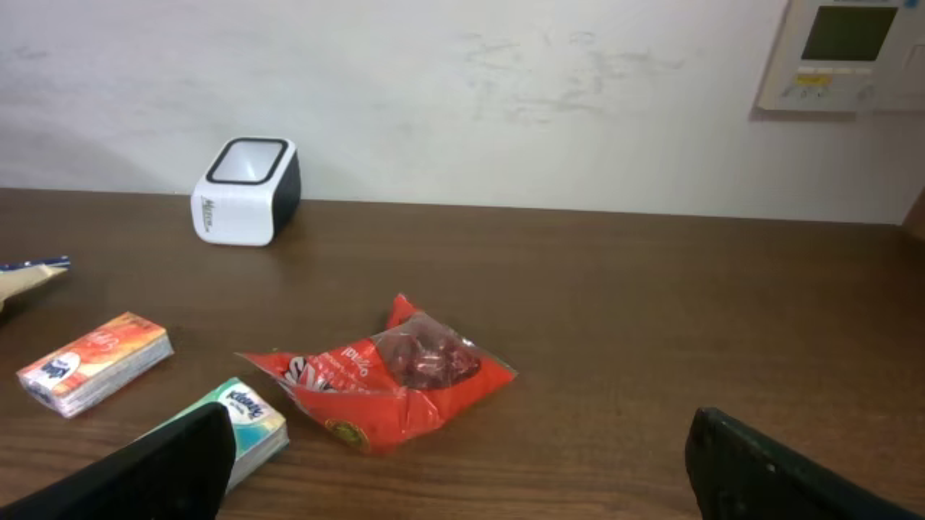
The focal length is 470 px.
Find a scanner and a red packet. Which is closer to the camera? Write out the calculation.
Scanner: at (247, 191), depth ~ 50.2 cm
Red packet: at (390, 377), depth ~ 30.6 cm
Depths: 30.6 < 50.2
Closer to the camera: red packet
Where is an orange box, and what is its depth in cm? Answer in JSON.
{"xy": [94, 360], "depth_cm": 31.6}
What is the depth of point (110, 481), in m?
0.063
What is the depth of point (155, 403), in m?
0.316
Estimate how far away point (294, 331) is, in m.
0.388
